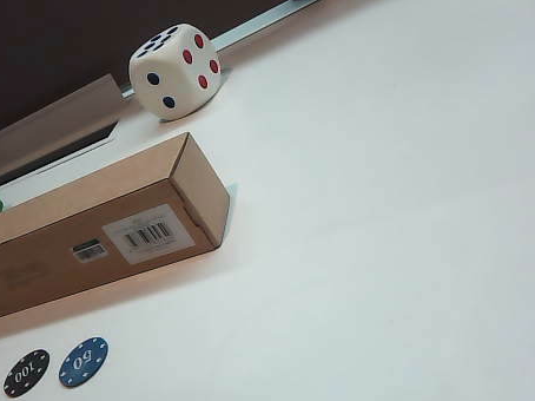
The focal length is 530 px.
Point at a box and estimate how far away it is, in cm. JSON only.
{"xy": [146, 212], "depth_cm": 37.5}
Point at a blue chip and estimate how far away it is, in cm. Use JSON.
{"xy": [86, 357], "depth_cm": 36.3}
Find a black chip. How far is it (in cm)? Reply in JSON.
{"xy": [28, 369], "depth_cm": 39.2}
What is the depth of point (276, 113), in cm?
50.4
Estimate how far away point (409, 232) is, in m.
0.296
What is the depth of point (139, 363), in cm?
33.1
